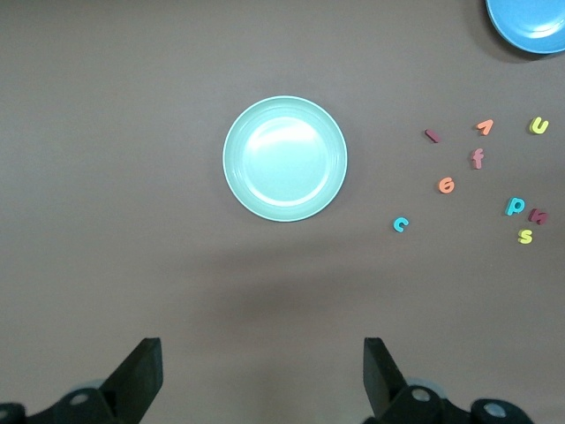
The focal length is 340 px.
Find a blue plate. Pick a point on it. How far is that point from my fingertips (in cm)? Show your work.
Where the fingertips would meet: pixel (263, 345), depth ≈ 16.4 cm
Blue plate: pixel (285, 152), depth ≈ 56.0 cm
Forward = object depth - fingertip depth = 56.0 - 16.4 = 39.6 cm
Right of the fingertips ≈ 1.1 cm
Down from the fingertips ≈ -16.6 cm
Straight-line distance = √(forward² + right² + down²) = √(39.6² + 1.1² + (-16.6)²) = 43.0 cm
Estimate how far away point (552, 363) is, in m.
0.626
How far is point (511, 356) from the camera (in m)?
0.624
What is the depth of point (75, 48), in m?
0.538
